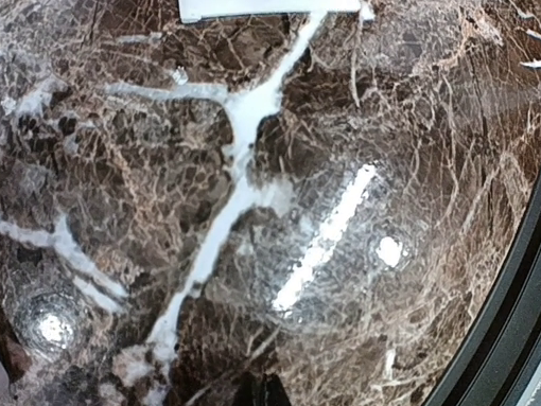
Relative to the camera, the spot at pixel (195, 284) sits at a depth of 10.0 cm.
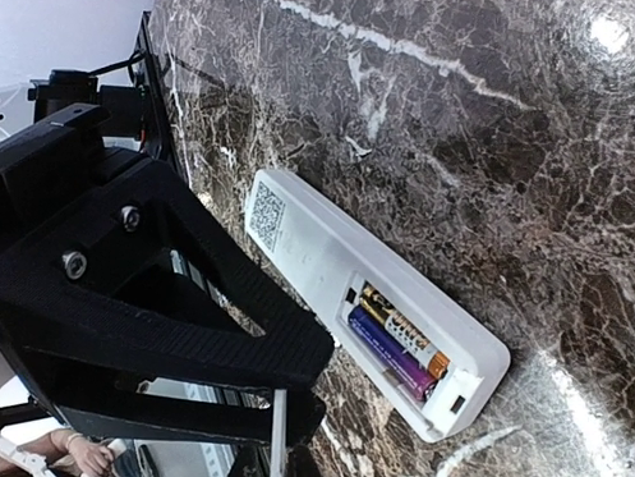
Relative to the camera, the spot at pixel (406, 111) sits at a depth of 15.9 cm.
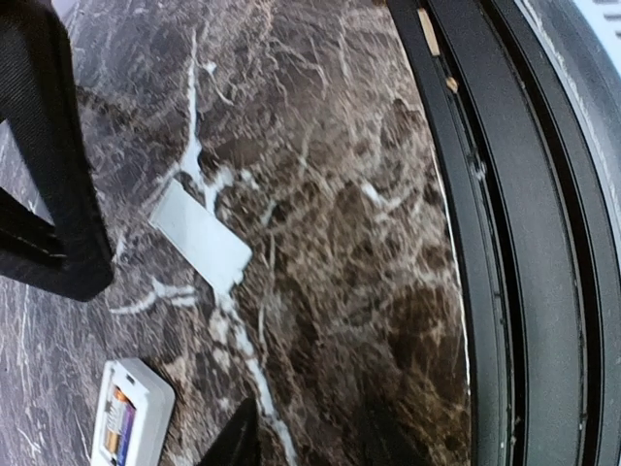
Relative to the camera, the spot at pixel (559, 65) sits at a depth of 9.1 cm.
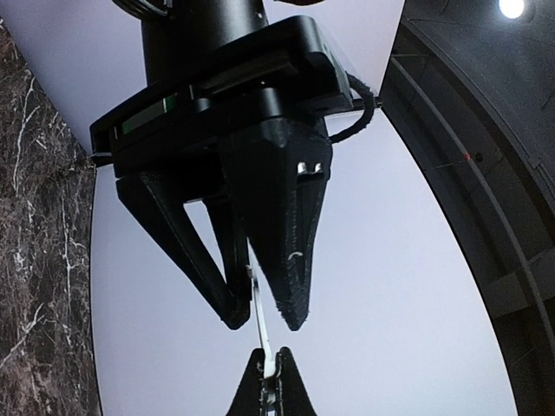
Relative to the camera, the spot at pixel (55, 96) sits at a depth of 58.0 cm.
